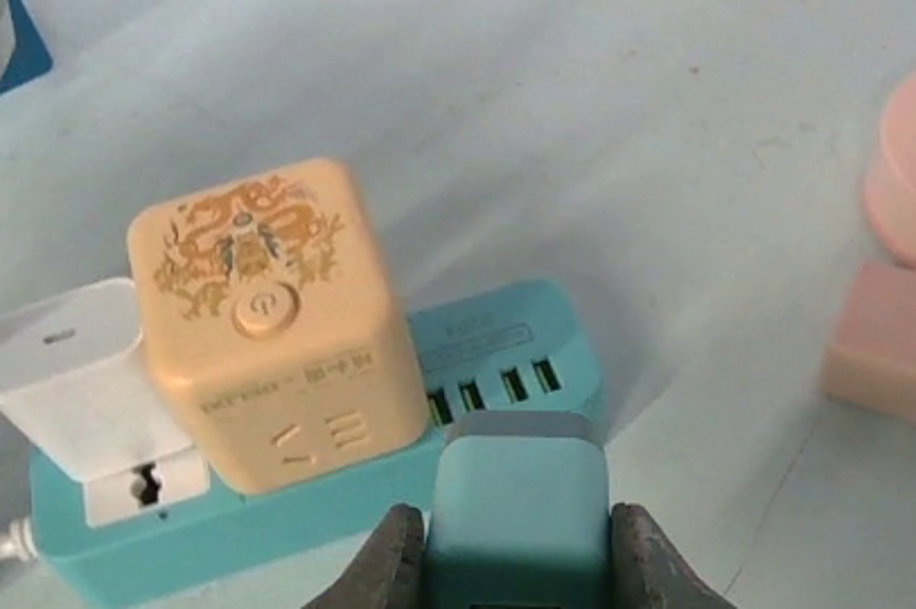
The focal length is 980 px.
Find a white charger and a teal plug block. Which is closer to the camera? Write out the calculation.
White charger: pixel (62, 375), depth ≈ 23.3 cm
Teal plug block: pixel (520, 517), depth ≈ 13.3 cm
Comparison: 13.3 < 23.3
Closer to the camera: teal plug block
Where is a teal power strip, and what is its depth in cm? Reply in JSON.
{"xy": [506, 355], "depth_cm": 27.6}
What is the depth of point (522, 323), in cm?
28.2
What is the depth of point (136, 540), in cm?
25.0
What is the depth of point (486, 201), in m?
0.358
